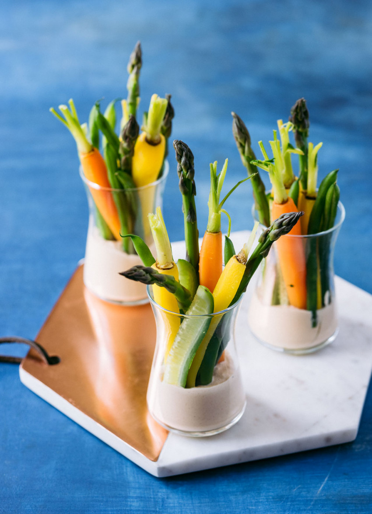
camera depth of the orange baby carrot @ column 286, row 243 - 747mm.
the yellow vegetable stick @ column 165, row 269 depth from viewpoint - 658mm.
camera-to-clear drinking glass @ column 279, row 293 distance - 781mm.
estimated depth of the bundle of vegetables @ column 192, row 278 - 679mm.
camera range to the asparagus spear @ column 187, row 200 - 661mm.
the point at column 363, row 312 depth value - 857mm.
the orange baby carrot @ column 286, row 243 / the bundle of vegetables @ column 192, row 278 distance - 102mm.
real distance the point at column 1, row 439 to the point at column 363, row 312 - 325mm.
